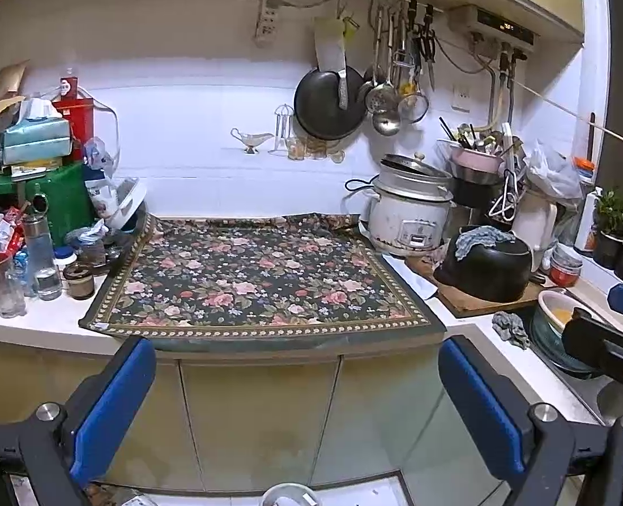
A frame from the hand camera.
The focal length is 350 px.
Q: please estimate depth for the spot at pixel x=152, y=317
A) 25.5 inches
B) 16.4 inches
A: A)
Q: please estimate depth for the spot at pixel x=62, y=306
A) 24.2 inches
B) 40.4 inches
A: A)
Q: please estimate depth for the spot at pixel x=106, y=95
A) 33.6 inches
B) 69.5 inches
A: A)
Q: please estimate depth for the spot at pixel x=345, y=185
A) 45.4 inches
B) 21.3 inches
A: A)
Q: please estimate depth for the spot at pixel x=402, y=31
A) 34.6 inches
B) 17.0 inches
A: A)
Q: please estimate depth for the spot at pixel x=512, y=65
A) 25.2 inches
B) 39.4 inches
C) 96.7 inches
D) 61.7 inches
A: B)
